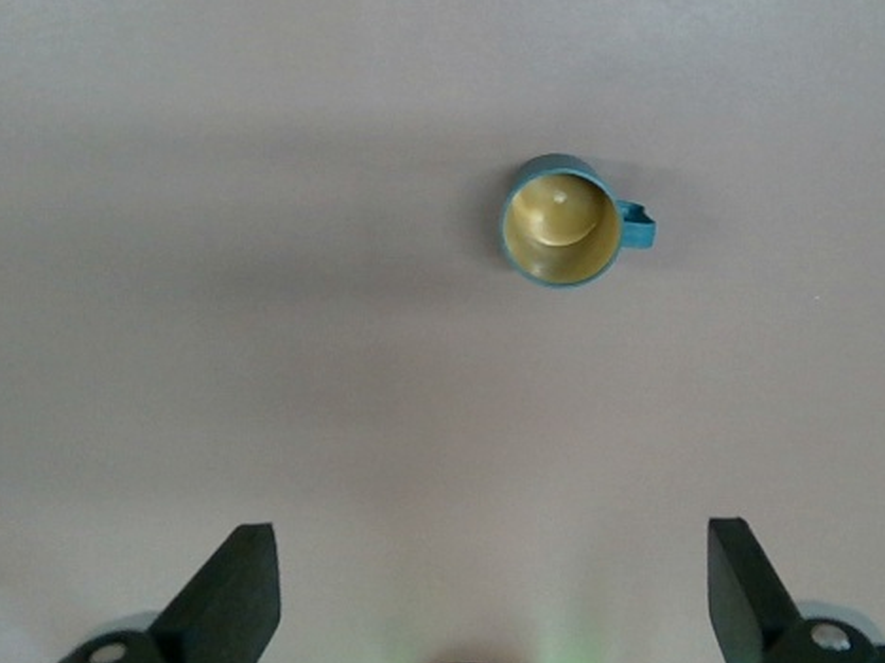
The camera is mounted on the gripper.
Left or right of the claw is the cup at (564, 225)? right
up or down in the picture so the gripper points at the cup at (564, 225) up
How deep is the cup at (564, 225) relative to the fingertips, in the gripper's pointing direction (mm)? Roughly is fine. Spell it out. four hundred nineteen millimetres
